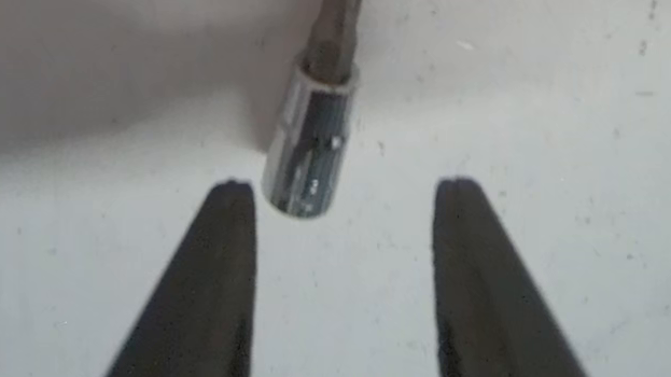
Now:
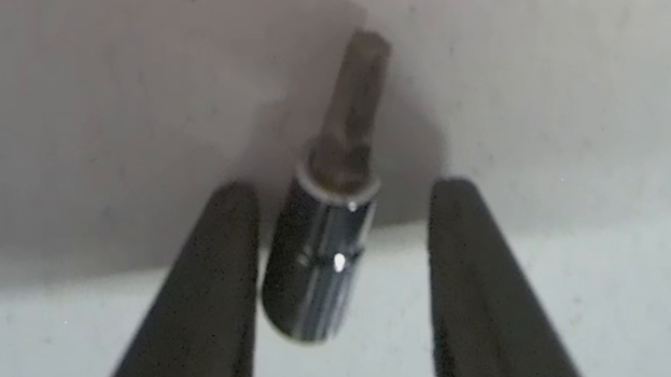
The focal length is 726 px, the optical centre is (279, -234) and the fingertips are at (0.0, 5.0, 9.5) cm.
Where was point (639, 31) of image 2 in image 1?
out of view
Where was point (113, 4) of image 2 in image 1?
out of view
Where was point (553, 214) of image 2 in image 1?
[482, 115]
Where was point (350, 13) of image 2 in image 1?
out of view
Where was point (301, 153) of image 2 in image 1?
[294, 55]
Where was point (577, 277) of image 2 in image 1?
[502, 172]
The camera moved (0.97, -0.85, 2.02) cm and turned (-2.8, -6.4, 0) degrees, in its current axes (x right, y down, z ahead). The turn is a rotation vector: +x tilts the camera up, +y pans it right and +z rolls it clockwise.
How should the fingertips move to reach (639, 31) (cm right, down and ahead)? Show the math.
Same point in image 1: out of view, so can't triangulate
Estimated depth: about 8.9 cm
Right of the camera: about 4.4 cm
Down from the camera: about 3.0 cm
Offset = (right, down, depth) - fingertips = (4.4, 3.0, 8.9) - (0.0, 5.0, 9.5) = (4.4, -2.0, -0.6) cm
Would the fingertips close on that exact spot? no
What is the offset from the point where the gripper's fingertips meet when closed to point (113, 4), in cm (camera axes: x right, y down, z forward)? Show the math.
Same point in image 1: out of view, so can't triangulate
Estimated depth: about 8.1 cm
Right of the camera: about -1.9 cm
Down from the camera: about 2.5 cm
Offset = (right, down, depth) - fingertips = (-1.9, 2.5, 8.1) - (0.0, 5.0, 9.5) = (-1.9, -2.5, -1.4) cm
Would the fingertips close on that exact spot? no
